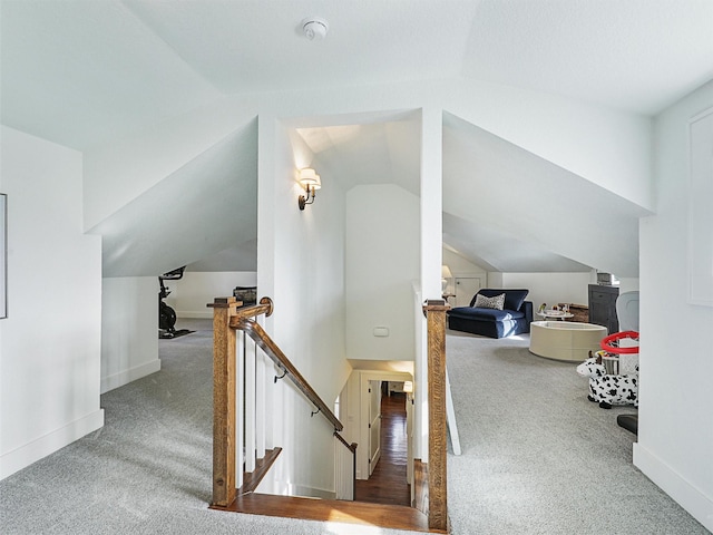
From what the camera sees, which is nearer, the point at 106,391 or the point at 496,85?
the point at 496,85

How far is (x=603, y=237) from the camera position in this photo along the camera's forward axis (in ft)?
9.15

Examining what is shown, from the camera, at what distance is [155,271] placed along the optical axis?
165 inches

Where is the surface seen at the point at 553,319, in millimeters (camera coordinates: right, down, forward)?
(3615, 953, 6777)

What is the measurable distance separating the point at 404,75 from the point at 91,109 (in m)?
1.95

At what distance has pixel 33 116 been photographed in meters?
2.11

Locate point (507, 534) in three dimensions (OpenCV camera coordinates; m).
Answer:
(0.68, 1.20, 1.66)

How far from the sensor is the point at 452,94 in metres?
2.36

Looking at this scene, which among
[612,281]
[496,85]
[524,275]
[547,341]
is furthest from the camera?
[524,275]

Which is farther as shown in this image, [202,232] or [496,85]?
[202,232]

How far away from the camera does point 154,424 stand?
110 inches

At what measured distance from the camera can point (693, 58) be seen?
1.60 metres

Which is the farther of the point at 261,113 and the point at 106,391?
the point at 106,391

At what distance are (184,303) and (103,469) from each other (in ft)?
26.8

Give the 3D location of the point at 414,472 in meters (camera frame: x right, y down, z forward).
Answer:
(0.37, 1.28, 2.31)

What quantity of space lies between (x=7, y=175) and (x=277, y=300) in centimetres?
171

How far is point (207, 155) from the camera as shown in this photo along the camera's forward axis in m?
2.65

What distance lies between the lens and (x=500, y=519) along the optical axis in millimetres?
1753

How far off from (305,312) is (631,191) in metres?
2.55

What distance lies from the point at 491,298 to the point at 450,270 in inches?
72.0

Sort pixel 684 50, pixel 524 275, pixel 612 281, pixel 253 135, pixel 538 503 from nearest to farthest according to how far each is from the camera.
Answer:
pixel 684 50, pixel 538 503, pixel 253 135, pixel 612 281, pixel 524 275

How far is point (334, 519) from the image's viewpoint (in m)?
1.68

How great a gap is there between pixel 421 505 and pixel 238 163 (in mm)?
2653
